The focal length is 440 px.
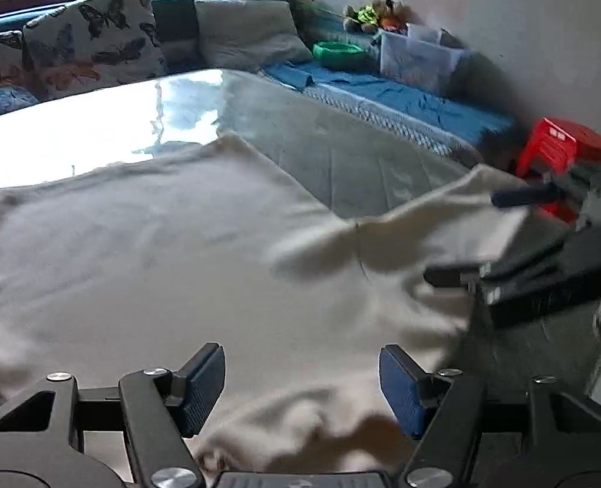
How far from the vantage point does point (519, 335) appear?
0.268 meters

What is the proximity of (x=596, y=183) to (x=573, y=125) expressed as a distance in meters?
1.505

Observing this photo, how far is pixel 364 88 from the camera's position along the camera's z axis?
1877mm

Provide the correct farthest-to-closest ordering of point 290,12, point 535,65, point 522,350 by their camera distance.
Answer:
point 290,12, point 535,65, point 522,350

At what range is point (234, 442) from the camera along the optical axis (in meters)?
0.174

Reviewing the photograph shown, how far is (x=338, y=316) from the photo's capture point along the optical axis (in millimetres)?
256

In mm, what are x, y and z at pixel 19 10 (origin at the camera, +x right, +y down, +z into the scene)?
(-1410, -1178, 1642)

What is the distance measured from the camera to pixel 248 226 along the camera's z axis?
0.323 m

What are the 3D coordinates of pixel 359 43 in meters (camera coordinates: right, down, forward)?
(0.316, -1.085, 2.196)

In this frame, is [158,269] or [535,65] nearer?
[158,269]

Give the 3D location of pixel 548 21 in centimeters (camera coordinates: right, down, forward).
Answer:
(115.4, -104.3, 162.2)

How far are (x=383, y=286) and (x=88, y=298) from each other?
0.612 feet

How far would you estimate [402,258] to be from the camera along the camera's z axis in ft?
1.020

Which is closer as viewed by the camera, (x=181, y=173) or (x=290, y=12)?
(x=181, y=173)

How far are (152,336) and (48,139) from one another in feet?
1.130

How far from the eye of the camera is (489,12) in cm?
181.4

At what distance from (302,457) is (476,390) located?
107mm

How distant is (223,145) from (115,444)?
32.1cm

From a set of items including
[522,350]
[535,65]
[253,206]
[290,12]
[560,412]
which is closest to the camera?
[560,412]

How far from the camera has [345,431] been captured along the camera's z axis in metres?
0.183

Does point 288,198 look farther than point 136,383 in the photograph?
Yes

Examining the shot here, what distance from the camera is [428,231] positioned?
0.351m

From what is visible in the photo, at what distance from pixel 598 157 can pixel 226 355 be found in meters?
1.499
